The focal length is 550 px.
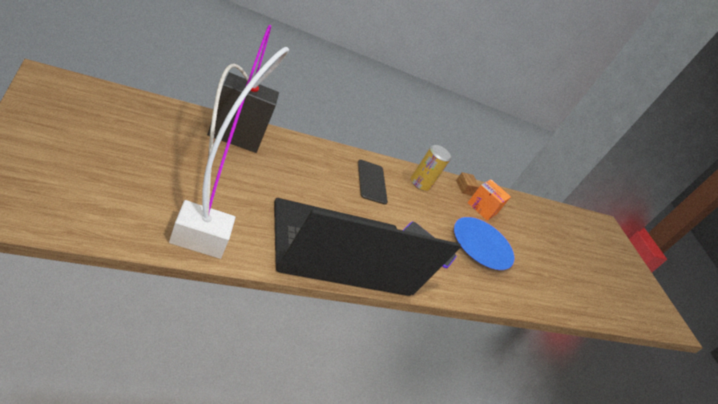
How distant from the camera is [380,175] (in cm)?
149.9

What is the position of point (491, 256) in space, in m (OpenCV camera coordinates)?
(0.353, 0.146, 1.453)

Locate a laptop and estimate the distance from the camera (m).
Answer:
[354,249], 1.059 m

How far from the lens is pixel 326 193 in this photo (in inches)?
53.29

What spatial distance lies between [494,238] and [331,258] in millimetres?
614

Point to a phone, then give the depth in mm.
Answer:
(372, 182), 1458 mm

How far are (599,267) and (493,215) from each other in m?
0.388

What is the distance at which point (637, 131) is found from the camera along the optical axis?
241.8 cm

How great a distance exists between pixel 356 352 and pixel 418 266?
1.118 metres

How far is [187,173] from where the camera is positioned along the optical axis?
1196mm

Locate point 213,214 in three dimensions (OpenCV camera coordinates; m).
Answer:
(-0.281, 0.024, 1.057)

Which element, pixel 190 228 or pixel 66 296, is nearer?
pixel 190 228

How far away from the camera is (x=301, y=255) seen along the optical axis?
1060 mm

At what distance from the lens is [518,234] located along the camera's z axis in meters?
1.602

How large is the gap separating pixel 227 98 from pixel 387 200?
476mm

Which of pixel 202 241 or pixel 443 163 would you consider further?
pixel 443 163

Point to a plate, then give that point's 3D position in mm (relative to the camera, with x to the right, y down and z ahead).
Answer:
(484, 243), at (341, 112, 1485)

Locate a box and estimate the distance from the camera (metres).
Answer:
(489, 199), 1.558 metres

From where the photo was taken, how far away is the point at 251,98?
125.0 cm

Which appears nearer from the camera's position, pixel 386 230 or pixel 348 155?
pixel 386 230

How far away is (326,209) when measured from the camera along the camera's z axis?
4.232 ft
